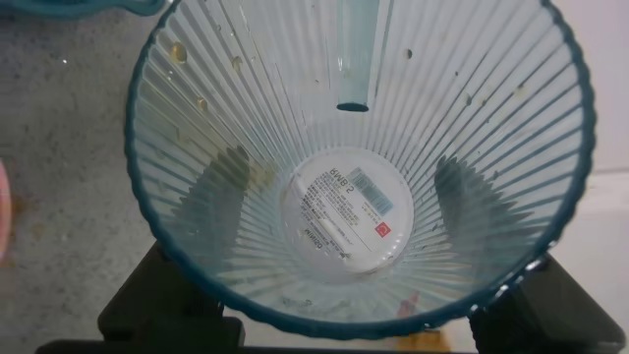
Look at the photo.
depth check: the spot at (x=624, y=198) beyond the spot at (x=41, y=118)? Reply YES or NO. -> YES
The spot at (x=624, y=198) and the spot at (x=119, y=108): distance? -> about 50.9 cm
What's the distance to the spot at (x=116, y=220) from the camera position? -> about 25.8 cm
